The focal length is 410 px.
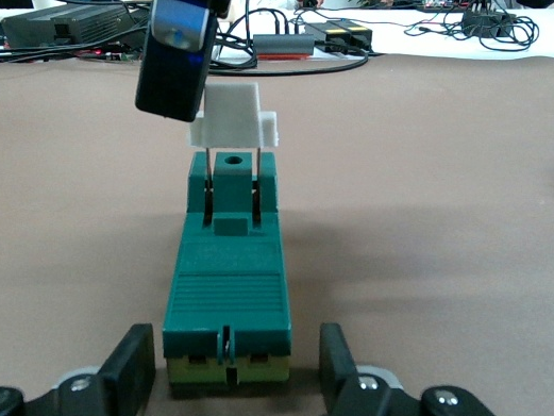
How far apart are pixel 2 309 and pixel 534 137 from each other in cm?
39.5

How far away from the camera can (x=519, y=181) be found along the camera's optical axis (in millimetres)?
283

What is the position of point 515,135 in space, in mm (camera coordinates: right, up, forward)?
(203, 62, 353)

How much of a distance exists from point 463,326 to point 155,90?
16.1cm

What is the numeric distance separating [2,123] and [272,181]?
13.03 inches

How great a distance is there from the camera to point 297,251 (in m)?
0.218

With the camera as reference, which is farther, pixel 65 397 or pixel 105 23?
pixel 105 23

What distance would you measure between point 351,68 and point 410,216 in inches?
14.39

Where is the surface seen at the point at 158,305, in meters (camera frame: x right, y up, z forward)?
(-0.053, -0.044, 0.184)

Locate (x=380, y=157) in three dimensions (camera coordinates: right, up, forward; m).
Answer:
(0.079, 0.038, 0.317)

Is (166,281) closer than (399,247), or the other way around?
(166,281)

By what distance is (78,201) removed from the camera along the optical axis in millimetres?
263

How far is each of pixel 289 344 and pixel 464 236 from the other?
13.7cm

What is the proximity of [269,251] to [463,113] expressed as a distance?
0.320 meters

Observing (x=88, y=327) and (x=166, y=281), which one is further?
(x=166, y=281)

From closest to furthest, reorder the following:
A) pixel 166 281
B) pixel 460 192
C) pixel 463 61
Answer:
pixel 166 281, pixel 460 192, pixel 463 61

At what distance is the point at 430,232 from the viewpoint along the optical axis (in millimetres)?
233

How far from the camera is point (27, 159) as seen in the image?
317 millimetres

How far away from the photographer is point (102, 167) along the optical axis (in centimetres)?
30.4

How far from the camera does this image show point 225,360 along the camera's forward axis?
0.460 ft

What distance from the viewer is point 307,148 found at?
0.333 meters

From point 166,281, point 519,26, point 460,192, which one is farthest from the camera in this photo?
point 519,26

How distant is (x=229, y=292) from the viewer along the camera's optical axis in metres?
0.150
